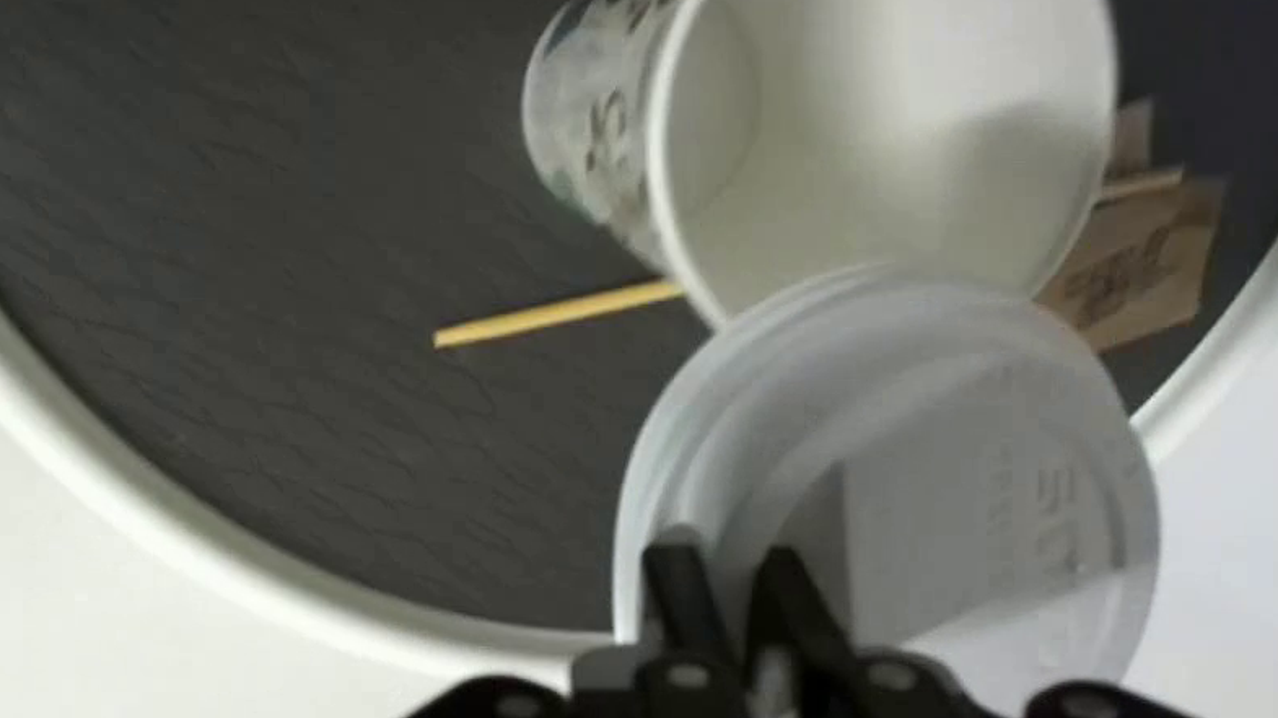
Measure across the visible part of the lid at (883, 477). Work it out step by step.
True span: about 7.4 cm
Endpoints: (641, 431), (1157, 530)
Apparent span = sqrt((1157 - 641)^2 + (530 - 431)^2) = 525 px
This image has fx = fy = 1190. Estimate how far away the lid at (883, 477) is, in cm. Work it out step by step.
Distance = focal length * true span / apparent span = 1190 * 7.4 / 525 = 16.8 cm
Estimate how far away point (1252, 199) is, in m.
0.365
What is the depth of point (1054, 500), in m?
0.165
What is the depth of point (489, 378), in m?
0.318
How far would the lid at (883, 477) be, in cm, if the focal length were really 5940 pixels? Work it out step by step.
Distance = focal length * true span / apparent span = 5940 * 7.4 / 525 = 83.7 cm
